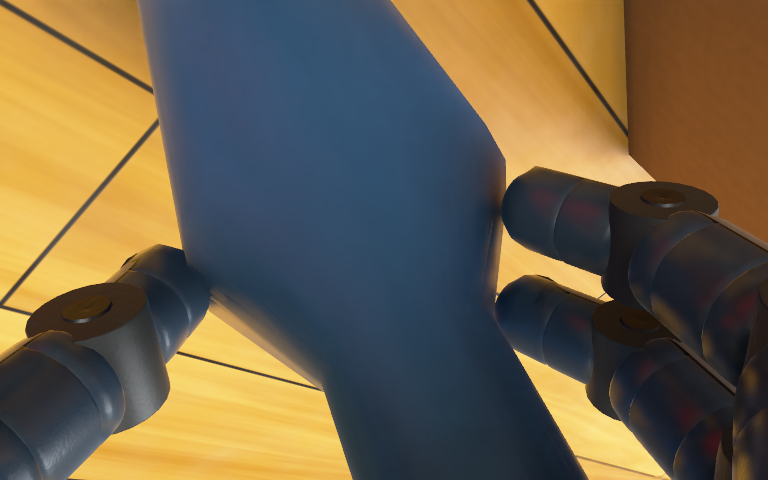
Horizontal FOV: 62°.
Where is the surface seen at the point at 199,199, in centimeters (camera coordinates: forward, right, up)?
(11.2, -3.2, 0.7)

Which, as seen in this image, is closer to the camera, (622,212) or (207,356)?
(622,212)

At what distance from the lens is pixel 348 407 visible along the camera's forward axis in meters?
0.097

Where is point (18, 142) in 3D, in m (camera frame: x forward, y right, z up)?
(0.243, -0.138, 0.037)

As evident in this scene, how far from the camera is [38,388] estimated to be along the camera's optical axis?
0.288 ft

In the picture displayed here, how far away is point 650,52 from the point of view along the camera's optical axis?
1.011 ft

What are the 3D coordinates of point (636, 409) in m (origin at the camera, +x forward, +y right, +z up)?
(0.101, 0.040, -0.027)

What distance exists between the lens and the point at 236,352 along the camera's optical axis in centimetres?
38.3

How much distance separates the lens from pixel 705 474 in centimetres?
8.8

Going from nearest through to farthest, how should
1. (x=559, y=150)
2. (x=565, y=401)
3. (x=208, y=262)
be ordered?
(x=208, y=262)
(x=559, y=150)
(x=565, y=401)

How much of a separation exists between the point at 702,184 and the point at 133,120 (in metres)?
0.271

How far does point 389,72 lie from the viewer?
0.377ft

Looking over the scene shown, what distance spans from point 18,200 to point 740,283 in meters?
0.264

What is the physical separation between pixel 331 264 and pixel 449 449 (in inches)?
1.34

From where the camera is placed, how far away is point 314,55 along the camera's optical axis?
11.6 cm

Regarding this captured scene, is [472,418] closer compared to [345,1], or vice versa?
[472,418]

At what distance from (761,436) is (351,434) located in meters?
0.054

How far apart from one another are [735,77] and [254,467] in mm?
410

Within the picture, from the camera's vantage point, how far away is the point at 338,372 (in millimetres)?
101

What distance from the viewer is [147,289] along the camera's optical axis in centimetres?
11.1

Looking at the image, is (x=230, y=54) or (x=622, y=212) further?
(x=230, y=54)

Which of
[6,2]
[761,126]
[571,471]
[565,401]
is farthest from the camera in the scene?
[565,401]

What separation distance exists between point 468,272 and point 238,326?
1.82 inches
